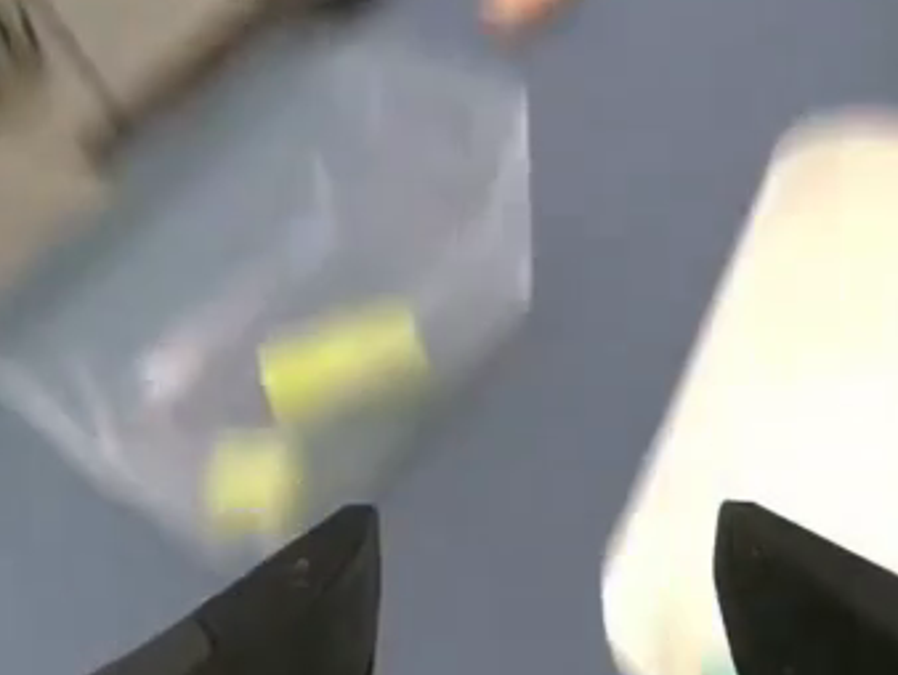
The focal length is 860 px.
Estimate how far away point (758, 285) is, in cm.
24.9
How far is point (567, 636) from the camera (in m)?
0.27
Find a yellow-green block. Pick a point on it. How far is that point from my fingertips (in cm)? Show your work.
Where the fingertips would meet: pixel (544, 555), depth ≈ 11.0 cm
Yellow-green block: pixel (346, 360), depth ≈ 31.4 cm
Forward = object depth - fingertip depth = 31.4 - 11.0 = 20.4 cm
Right of the fingertips ≈ -5.3 cm
Down from the fingertips ≈ -3.5 cm
Distance = √(forward² + right² + down²) = √(20.4² + (-5.3)² + (-3.5)²) = 21.4 cm
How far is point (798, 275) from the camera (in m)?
0.30
